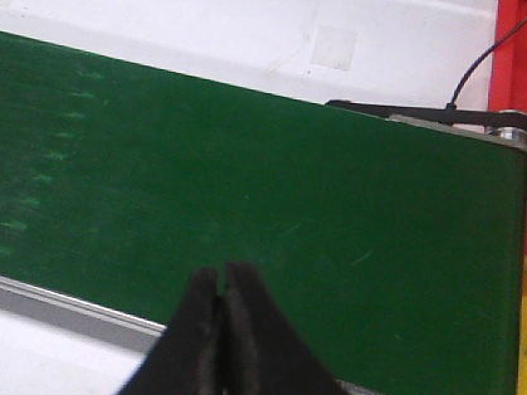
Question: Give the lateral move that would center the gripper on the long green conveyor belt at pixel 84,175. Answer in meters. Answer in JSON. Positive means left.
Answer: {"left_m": 0.075}

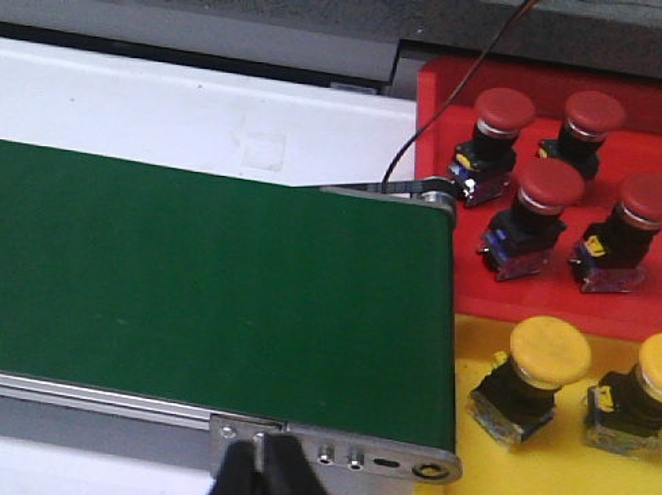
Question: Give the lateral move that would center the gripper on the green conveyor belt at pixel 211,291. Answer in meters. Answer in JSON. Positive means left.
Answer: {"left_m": 0.025}

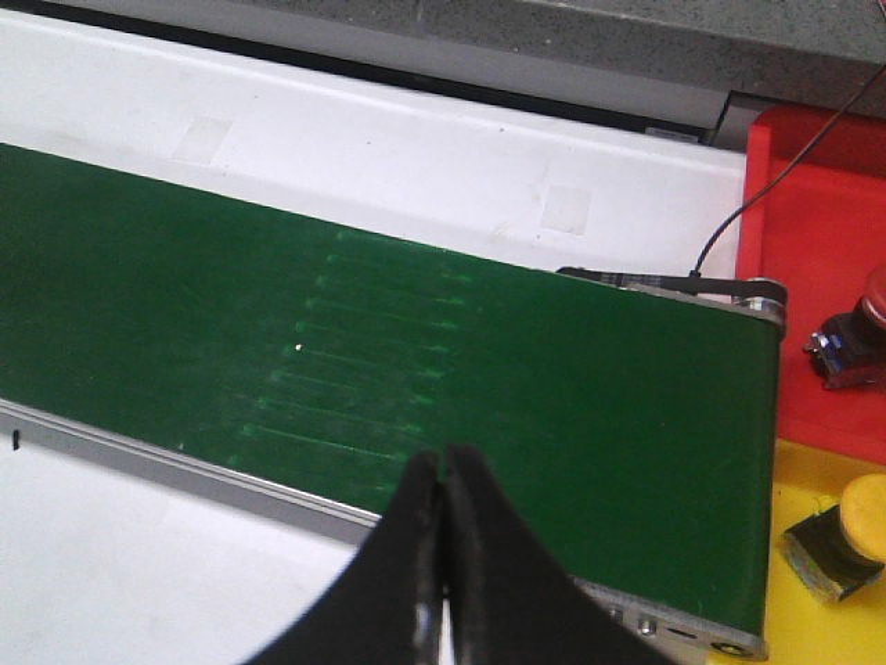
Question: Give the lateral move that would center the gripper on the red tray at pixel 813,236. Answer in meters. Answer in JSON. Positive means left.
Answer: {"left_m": -0.242}

